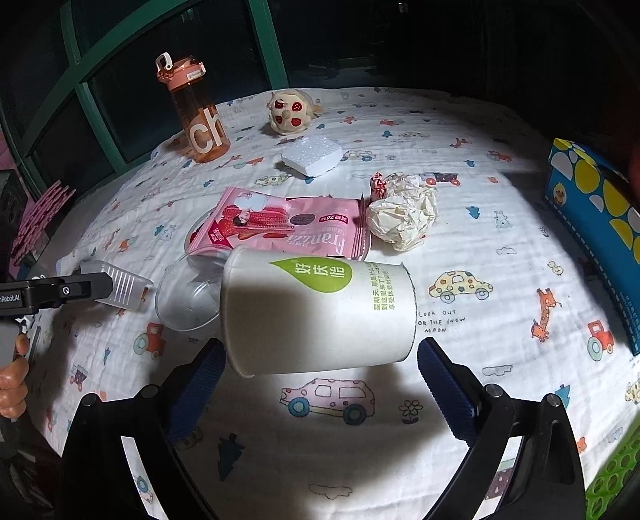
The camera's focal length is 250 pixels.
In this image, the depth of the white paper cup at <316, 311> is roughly 0.10 metres.
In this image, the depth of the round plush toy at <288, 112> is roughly 0.34 metres.
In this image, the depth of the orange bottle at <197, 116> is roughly 0.32 metres.
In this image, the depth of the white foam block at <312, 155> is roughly 0.26 metres.
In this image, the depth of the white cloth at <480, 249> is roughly 0.17 metres.
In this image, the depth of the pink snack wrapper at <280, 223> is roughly 0.19 metres.
